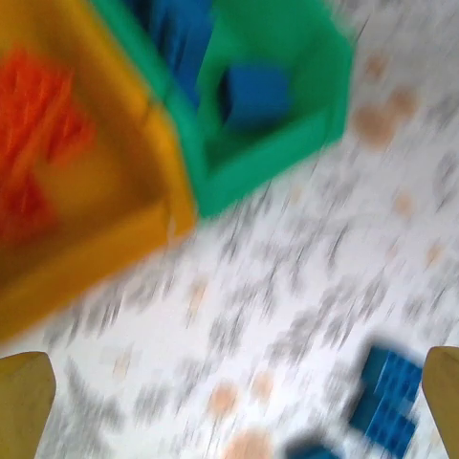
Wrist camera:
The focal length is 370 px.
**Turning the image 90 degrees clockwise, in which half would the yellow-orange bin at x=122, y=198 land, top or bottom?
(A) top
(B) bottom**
A

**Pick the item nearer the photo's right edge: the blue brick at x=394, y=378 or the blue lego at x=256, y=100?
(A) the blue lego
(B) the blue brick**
B

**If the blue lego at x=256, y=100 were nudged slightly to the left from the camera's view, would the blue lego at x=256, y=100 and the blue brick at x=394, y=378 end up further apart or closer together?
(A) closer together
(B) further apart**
B

